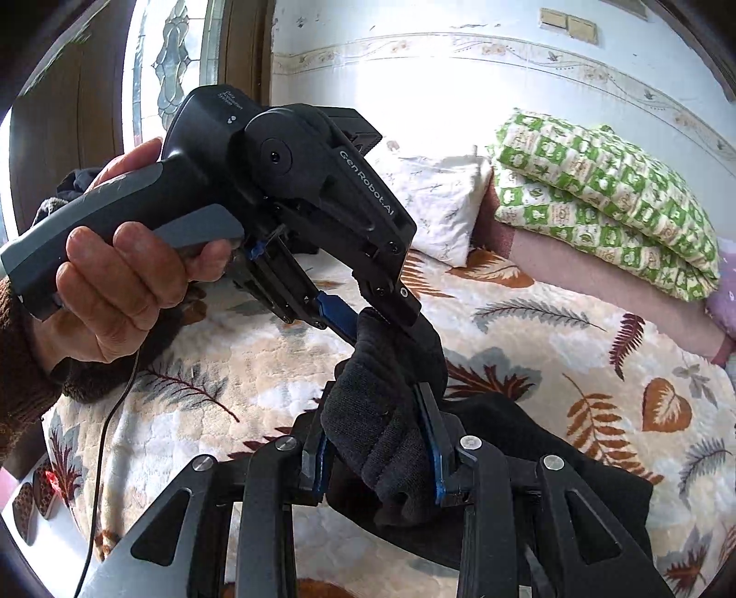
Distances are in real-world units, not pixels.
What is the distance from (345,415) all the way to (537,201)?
1.631 feet

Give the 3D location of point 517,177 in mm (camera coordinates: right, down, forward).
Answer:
(268, -260, 436)

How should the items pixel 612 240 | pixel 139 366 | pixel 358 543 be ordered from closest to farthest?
pixel 358 543 → pixel 139 366 → pixel 612 240

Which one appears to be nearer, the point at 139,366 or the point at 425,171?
the point at 139,366

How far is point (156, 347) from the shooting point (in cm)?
26.7

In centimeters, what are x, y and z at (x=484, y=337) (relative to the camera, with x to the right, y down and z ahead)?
(13.6, 2.6, 33.3)

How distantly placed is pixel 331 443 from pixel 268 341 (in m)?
0.224

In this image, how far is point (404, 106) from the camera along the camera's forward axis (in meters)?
0.753

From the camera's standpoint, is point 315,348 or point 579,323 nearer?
point 315,348

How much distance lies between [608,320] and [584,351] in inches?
6.00

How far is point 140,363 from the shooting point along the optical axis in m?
0.241

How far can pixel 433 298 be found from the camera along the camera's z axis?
0.396 meters

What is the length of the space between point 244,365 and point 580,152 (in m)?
0.540

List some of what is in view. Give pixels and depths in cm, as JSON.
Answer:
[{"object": "pants", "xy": [381, 413], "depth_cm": 10.0}, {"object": "white pillow", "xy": [438, 207], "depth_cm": 46.3}, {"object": "green quilt", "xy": [598, 192], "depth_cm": 30.6}]

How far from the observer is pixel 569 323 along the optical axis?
36.9 centimetres

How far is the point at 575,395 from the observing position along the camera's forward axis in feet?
0.839

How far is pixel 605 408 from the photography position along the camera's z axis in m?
0.236

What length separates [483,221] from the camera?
53.7 centimetres
